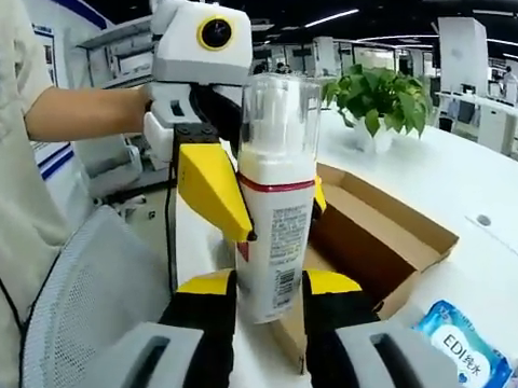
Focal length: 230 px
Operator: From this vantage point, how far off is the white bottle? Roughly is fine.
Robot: 8 cm
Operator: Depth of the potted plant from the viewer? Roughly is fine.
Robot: 59 cm
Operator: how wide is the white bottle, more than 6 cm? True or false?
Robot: false
